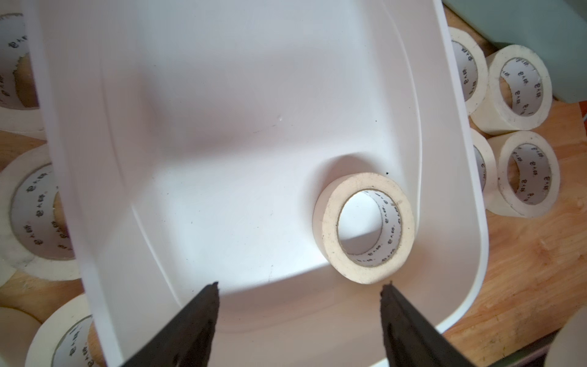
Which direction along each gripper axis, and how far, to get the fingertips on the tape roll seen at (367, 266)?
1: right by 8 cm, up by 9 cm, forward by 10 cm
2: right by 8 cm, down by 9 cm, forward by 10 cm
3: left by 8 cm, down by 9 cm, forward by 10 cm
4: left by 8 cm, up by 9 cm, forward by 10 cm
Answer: 2: right by 8 cm, down by 9 cm, forward by 10 cm
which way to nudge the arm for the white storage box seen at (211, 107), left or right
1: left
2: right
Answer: 1: left
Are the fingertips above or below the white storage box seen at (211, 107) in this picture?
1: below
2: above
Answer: 1: below
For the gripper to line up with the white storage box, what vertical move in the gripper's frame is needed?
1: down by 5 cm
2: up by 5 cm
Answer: 2: up by 5 cm
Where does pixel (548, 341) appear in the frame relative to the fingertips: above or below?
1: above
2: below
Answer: 2: below
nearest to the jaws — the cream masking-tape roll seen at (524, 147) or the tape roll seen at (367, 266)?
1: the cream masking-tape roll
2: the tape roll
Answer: 2: the tape roll
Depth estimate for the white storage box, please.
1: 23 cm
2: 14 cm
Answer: 1: 23 cm
